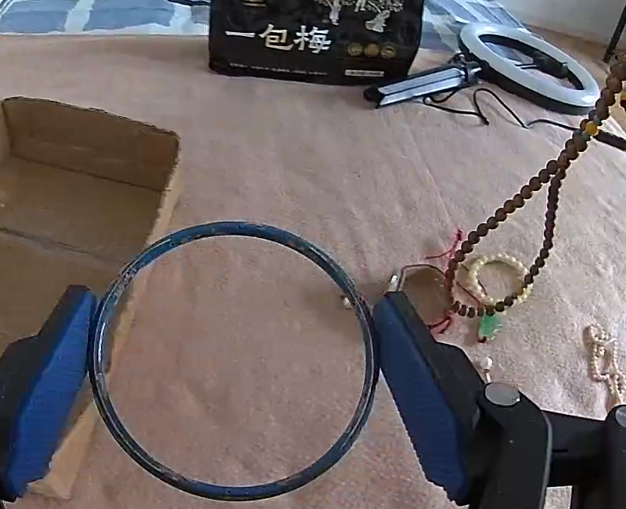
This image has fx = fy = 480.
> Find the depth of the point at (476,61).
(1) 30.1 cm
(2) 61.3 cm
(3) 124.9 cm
2
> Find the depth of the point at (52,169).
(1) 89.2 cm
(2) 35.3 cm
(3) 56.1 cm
2
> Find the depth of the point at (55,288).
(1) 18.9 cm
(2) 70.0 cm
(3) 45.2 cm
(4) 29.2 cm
4
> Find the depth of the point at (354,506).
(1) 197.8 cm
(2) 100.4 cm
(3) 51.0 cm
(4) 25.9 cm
4
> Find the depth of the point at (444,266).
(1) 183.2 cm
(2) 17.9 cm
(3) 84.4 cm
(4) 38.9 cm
4
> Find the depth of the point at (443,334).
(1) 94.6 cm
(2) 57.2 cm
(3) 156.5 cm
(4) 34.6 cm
4
